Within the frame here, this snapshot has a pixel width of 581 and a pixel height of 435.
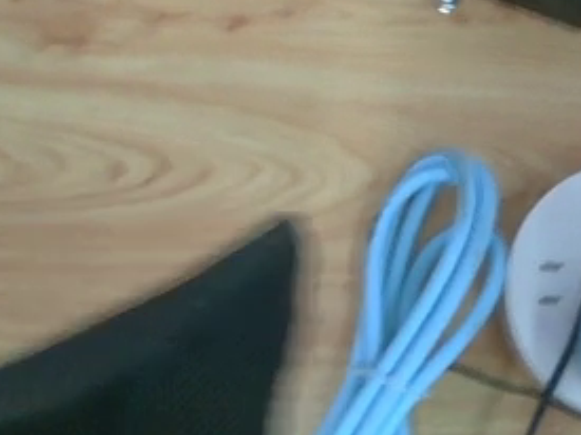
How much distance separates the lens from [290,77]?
0.395 m

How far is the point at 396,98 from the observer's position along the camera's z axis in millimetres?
389

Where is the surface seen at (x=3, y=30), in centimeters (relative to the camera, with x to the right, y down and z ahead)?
(-11.6, -7.9, 41.2)

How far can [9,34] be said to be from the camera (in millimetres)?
412

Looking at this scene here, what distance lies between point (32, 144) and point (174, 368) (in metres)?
0.321

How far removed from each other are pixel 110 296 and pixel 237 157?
73mm

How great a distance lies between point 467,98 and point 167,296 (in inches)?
11.44

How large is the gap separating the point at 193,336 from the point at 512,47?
0.314 metres

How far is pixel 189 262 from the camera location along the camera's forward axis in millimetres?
389

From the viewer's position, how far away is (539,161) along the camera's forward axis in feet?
1.239

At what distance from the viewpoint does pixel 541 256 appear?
0.343 meters

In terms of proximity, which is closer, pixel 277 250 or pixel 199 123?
pixel 277 250

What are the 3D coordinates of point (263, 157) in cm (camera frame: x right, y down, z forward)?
(-1.0, -2.5, 39.2)

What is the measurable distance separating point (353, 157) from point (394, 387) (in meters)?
0.100

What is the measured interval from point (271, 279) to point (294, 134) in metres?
0.264

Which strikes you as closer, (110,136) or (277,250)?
(277,250)

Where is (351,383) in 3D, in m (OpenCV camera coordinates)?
(0.024, 0.062, 0.356)

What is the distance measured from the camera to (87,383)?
0.293ft

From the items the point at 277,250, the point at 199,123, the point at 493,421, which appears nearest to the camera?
the point at 277,250

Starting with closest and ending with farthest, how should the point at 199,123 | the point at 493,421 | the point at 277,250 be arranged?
1. the point at 277,250
2. the point at 493,421
3. the point at 199,123

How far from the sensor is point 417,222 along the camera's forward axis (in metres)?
0.362

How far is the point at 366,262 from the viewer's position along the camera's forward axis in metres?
0.360
